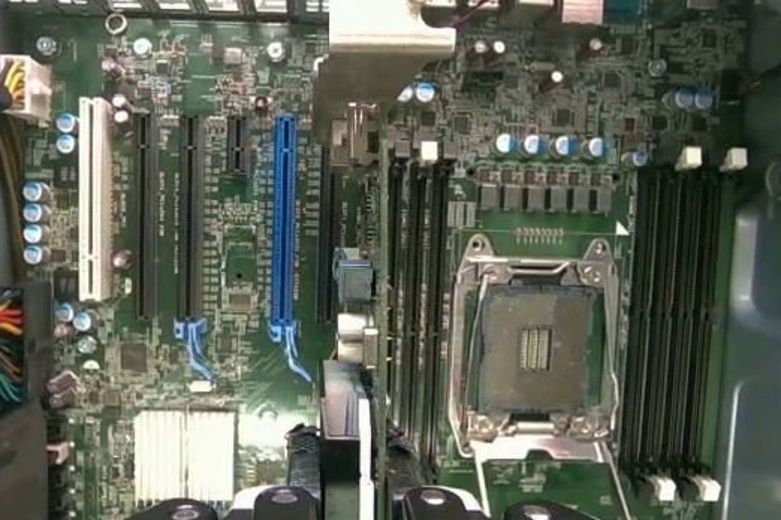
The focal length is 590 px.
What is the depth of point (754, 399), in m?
0.26
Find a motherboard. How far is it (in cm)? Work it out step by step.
Location: (195, 272)
Edge pixels: (31, 274), (634, 259)
Apparent span = √((634 − 31)² + (274 − 259)²) = 603 px
Real span ≈ 27.2 cm
Distance = focal length × real span ÷ apparent span = 590 × 27.2 ÷ 603 = 26.6 cm
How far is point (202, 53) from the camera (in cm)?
25.7
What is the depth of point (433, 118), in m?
0.26
